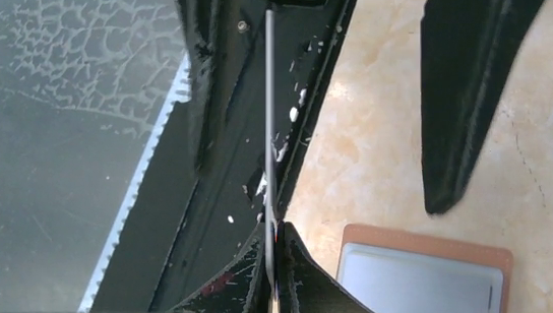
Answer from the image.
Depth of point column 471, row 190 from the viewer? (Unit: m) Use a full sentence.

Point column 471, row 190 sits 0.279 m from the camera.

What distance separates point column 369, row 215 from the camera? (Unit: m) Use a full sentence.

Point column 369, row 215 has a depth from the camera of 0.299 m.

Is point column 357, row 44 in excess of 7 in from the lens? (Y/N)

Y

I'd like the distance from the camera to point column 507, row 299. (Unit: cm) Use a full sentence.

The camera sees point column 507, row 299 at a depth of 24.8 cm.

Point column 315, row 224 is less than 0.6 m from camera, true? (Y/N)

Y

